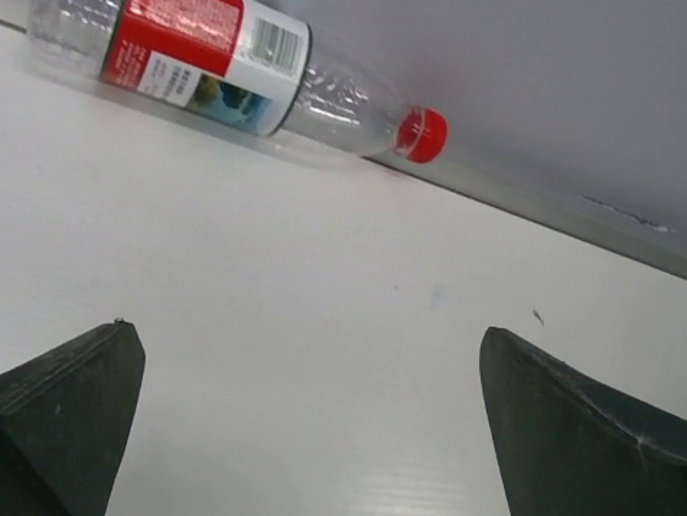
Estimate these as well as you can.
**Question:** How wide must the gripper open to fit around the red cap? Report lengths in inches.
**Answer:** About 1.1 inches

**Question:** How far is the red cap from where the picture was taken? Report lengths in inches.
**Answer:** About 14.3 inches

